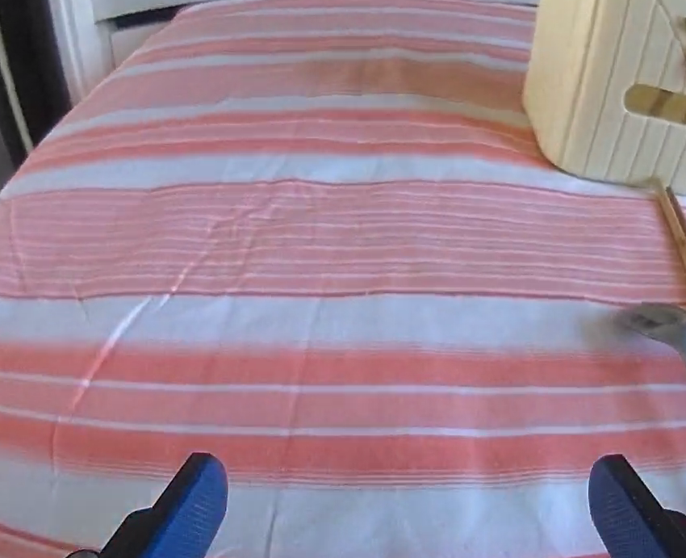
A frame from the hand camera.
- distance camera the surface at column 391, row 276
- approx. 0.208 m
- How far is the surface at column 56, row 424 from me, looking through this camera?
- approx. 0.159 m
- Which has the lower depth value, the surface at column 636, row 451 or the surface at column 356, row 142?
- the surface at column 636, row 451
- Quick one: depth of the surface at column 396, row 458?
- approx. 0.149 m
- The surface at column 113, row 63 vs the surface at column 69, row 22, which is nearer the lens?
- the surface at column 69, row 22
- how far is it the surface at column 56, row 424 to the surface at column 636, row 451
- approx. 0.210 m
